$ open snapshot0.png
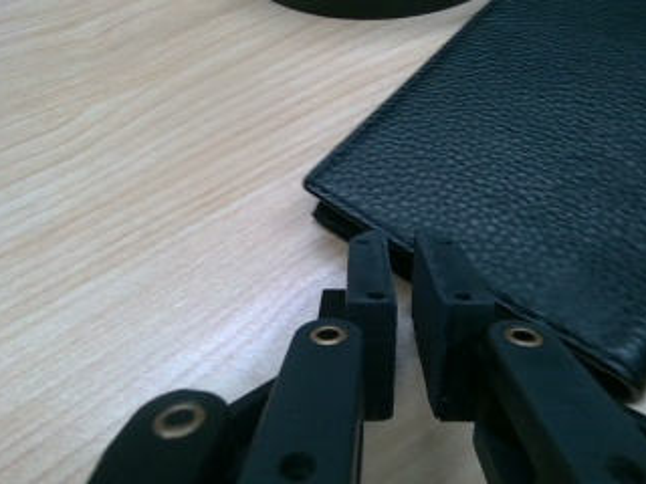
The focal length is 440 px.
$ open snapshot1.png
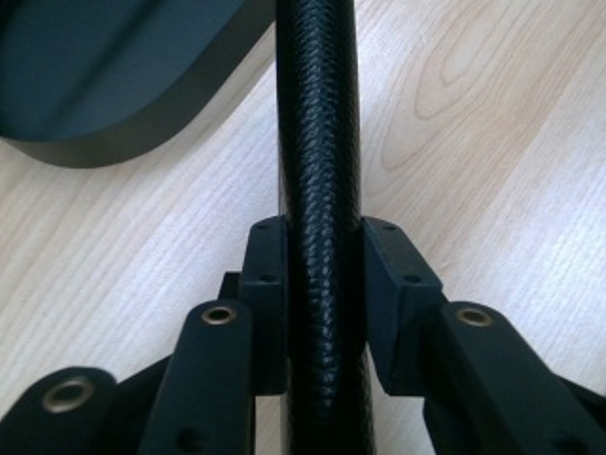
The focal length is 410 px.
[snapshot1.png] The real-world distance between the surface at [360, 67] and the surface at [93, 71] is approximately 14.4 centimeters.
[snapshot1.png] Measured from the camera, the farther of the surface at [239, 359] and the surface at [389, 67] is the surface at [389, 67].
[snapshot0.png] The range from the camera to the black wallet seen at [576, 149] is 11.5 centimeters.
